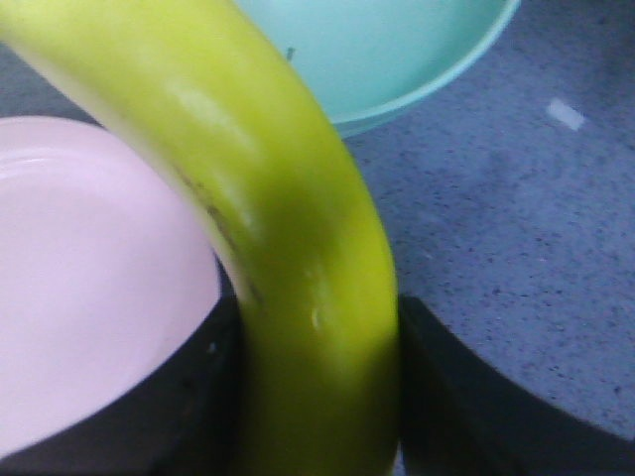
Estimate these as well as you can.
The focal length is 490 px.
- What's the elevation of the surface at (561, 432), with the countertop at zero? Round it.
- ~19 cm
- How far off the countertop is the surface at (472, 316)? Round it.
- ~0 cm
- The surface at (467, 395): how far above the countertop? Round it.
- ~19 cm
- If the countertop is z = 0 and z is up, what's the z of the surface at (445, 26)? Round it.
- ~4 cm
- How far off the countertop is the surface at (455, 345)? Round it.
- ~17 cm
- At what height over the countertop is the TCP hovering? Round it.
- ~14 cm
